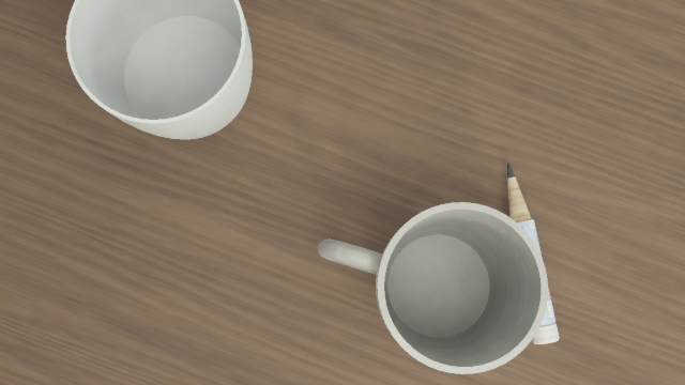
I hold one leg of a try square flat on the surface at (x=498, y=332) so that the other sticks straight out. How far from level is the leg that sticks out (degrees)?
5°

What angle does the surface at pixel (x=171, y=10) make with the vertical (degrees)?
9°

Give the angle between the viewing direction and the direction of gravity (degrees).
7°

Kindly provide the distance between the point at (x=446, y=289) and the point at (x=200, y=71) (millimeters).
199 millimeters

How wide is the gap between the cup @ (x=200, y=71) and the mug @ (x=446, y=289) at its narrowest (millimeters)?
88 millimeters

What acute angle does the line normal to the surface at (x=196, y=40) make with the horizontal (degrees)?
90°

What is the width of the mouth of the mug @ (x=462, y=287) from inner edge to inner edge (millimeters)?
75 millimeters

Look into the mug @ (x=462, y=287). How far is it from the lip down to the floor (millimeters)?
88 millimeters

